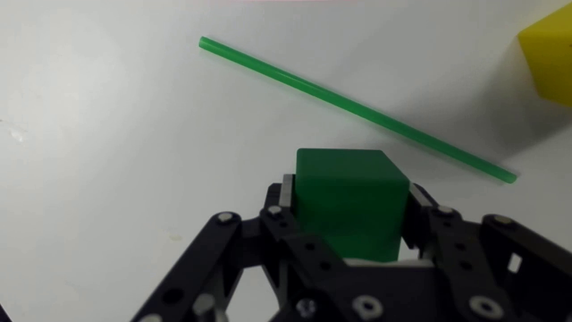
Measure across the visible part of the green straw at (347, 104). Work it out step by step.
Real size: about 25.3 cm
Edge pixels: (200, 40), (516, 179)
Size in the image = sqrt((516 - 200)^2 + (179 - 40)^2) = 345 px
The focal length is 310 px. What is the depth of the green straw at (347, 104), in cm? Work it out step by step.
Distance = focal length * real size / size in the image = 310 * 25.3 / 345 = 22.7 cm
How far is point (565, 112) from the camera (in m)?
0.209
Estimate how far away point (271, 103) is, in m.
0.231
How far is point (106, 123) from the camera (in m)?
0.256
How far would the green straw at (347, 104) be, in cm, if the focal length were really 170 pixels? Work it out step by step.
Distance = focal length * real size / size in the image = 170 * 25.3 / 345 = 12.5 cm
